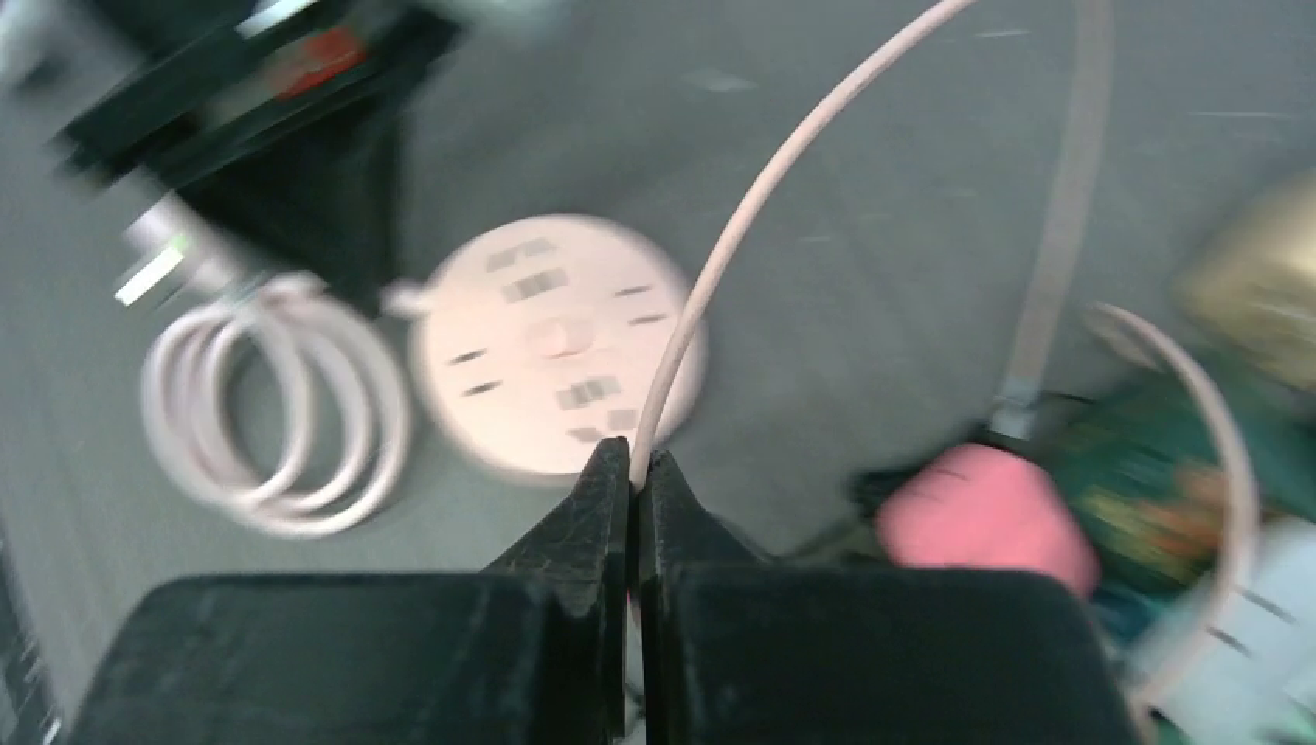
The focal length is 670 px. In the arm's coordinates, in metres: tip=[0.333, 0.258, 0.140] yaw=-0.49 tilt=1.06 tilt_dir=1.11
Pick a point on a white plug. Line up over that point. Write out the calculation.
White plug: at (1231, 702)
Spot straight below the gripper: (655, 483)
Gap right in the image ~ 0.151 m
Gap up in the image ~ -0.059 m
Image right, in the arm's axes = (cos(yaw), sin(yaw)) = (cos(-0.49), sin(-0.49)) = (0.882, -0.471)
Image up, in the arm's axes = (-sin(yaw), cos(yaw)) = (0.471, 0.882)
Move = gap right * image right + gap up * image up = 0.151 * (0.882, -0.471) + (-0.059) * (0.471, 0.882) = (0.105, -0.123) m
Goal = tip + move = (0.333, 0.258) + (0.105, -0.123) = (0.438, 0.135) m
Distance to move = sqrt(0.105**2 + (-0.123)**2) = 0.162 m
Lined up already (within 0.02 m)? 0.162 >= 0.02, so no
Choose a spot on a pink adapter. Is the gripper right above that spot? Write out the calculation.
Pink adapter: at (975, 516)
Spot straight below the gripper: (655, 483)
Gap right in the image ~ 0.112 m
Gap up in the image ~ -0.013 m
Image right, in the arm's axes = (cos(yaw), sin(yaw)) = (cos(-0.49), sin(-0.49)) = (0.882, -0.471)
Image up, in the arm's axes = (-sin(yaw), cos(yaw)) = (0.471, 0.882)
Move = gap right * image right + gap up * image up = 0.112 * (0.882, -0.471) + (-0.013) * (0.471, 0.882) = (0.093, -0.064) m
Goal = tip + move = (0.333, 0.258) + (0.093, -0.064) = (0.426, 0.194) m
Distance to move = sqrt(0.093**2 + (-0.064)**2) = 0.113 m
Lined up (within 0.02 m)? 0.113 >= 0.02, so no
